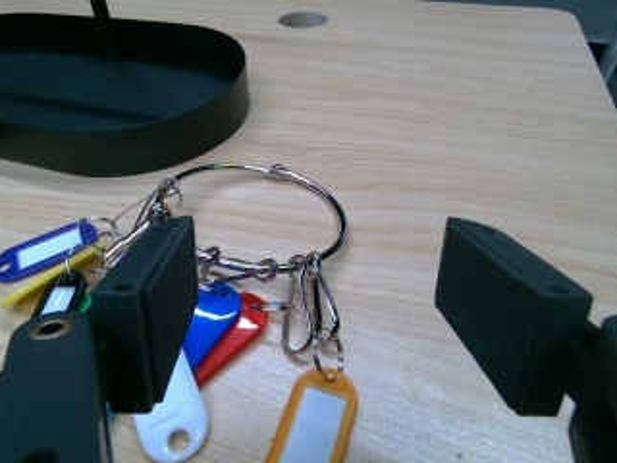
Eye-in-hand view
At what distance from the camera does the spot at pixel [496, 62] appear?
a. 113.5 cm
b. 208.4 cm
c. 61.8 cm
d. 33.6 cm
d
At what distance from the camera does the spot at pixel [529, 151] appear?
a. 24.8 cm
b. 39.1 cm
a
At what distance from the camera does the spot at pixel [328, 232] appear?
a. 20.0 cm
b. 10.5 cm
a
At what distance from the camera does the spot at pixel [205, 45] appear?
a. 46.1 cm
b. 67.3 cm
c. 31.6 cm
c
